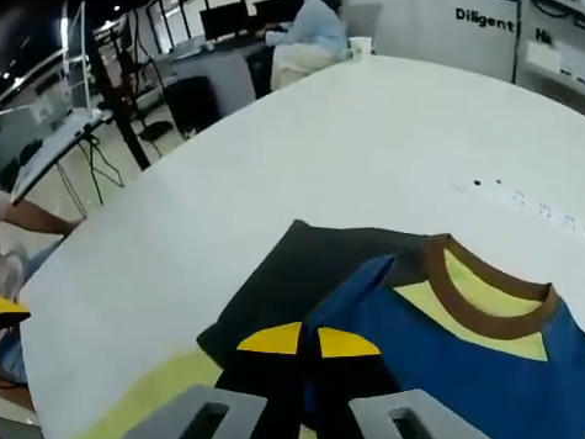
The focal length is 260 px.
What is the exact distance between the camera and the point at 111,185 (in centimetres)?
204.3

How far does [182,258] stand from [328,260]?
152 mm

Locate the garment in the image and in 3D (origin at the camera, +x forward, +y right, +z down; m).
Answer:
(458, 354), at (0.140, 0.117, 0.098)

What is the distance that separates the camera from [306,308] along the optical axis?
0.627 ft

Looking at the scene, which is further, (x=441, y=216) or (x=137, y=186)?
(x=137, y=186)

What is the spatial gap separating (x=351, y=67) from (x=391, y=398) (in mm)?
792

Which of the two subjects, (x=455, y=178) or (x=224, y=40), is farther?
(x=224, y=40)

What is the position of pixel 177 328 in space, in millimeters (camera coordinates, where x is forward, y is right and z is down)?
(201, -101, 97)

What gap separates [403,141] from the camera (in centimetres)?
33.8

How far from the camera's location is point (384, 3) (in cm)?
151.1

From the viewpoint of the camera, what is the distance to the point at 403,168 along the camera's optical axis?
29.6 cm

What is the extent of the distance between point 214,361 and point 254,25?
3.013m

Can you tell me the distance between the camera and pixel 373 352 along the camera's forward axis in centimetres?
8.6

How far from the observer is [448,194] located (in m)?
0.252

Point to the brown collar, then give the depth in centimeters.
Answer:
[489,292], 16.2 centimeters

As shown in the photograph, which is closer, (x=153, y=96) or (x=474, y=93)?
(x=474, y=93)

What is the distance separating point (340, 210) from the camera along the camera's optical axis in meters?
0.267

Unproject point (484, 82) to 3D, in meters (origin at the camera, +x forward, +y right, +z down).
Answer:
(0.501, 0.533, -0.375)

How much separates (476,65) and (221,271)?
2.497m
